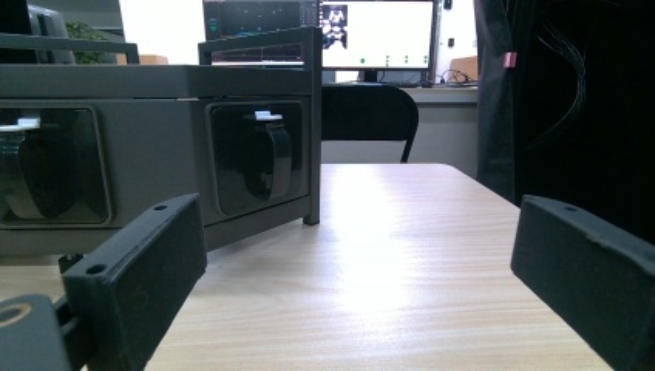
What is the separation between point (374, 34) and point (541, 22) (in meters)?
0.801

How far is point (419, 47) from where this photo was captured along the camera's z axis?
70.52 inches

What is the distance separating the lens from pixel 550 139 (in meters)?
1.228

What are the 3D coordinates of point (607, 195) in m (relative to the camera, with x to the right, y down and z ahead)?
(0.984, 0.036, 1.168)

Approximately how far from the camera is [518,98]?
4.196 feet

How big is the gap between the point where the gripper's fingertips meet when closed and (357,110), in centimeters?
95.6

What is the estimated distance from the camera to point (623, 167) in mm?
1107

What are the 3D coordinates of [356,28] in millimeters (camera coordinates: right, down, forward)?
(155, -832, 1780)

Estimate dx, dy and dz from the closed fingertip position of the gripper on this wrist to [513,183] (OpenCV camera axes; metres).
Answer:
(0.730, -0.015, 1.212)

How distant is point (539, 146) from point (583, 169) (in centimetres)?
16.0

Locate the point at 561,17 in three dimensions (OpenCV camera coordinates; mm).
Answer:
(840, -600, 1193)

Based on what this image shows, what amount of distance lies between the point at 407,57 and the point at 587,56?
83.9 cm

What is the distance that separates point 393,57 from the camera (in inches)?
71.31

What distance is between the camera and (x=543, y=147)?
4.135 ft

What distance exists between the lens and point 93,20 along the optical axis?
353.3cm

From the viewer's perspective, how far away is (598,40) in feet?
3.724

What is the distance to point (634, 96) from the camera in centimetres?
105.5

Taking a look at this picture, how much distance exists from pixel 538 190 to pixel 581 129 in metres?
0.268

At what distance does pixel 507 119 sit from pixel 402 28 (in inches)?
31.72

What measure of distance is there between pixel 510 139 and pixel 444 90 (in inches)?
17.25
